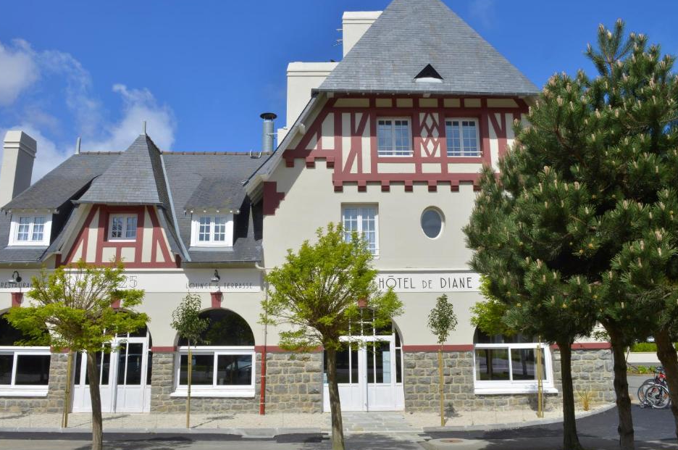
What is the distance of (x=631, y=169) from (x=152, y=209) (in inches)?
558

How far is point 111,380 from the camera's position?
1724 cm

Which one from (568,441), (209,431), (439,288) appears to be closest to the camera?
(568,441)

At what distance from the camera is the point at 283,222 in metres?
17.6

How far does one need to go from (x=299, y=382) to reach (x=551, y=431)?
22.6 feet

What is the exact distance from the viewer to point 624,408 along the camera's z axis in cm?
870

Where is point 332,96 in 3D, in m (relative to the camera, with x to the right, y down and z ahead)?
(-0.21, -3.94, 17.73)

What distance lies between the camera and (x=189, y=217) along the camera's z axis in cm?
1897

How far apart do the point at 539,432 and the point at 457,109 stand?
31.7 feet

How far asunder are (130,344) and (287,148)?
300 inches

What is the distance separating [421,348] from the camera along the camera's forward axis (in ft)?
55.6

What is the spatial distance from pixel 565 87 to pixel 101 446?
10.4m

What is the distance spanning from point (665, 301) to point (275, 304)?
6.58m

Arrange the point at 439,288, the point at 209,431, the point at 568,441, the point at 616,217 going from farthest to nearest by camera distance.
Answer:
1. the point at 439,288
2. the point at 209,431
3. the point at 568,441
4. the point at 616,217

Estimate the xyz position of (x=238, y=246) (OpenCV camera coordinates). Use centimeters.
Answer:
(-308, 67, 1778)

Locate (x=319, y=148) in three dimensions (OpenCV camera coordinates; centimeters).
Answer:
(-62, -237, 1792)

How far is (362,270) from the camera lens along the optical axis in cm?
1111

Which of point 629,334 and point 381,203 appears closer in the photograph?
point 629,334

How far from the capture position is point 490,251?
30.3ft

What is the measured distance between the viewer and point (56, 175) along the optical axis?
20.2m

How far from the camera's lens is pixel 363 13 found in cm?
2296

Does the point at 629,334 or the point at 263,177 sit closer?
the point at 629,334

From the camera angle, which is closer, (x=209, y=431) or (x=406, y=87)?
(x=209, y=431)
